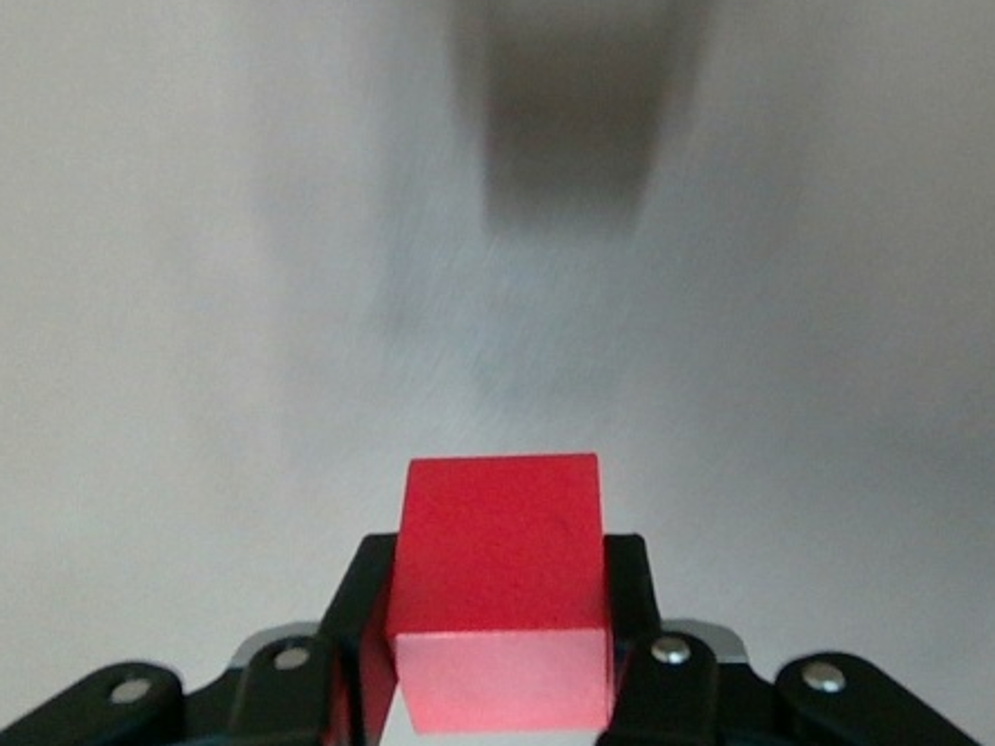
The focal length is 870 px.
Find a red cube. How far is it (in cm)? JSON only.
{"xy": [497, 628], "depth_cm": 13.8}
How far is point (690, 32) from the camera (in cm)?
18.7
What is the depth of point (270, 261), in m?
0.22
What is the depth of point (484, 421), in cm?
25.1
